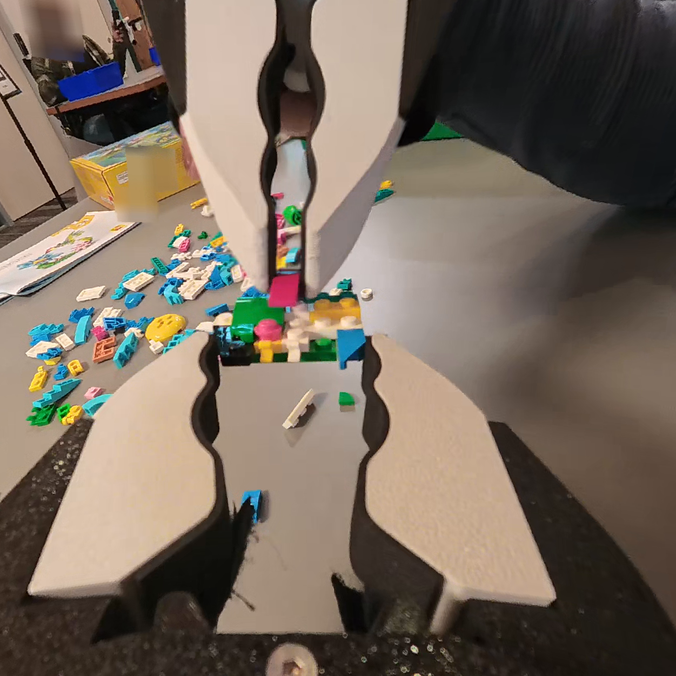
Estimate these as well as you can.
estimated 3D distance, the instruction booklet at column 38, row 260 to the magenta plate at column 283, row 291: 49.9cm
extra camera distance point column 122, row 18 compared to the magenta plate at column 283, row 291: 298.7cm
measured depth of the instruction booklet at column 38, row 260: 48.5cm
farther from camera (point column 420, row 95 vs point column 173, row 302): Point column 173, row 302
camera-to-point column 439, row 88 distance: 23.0cm
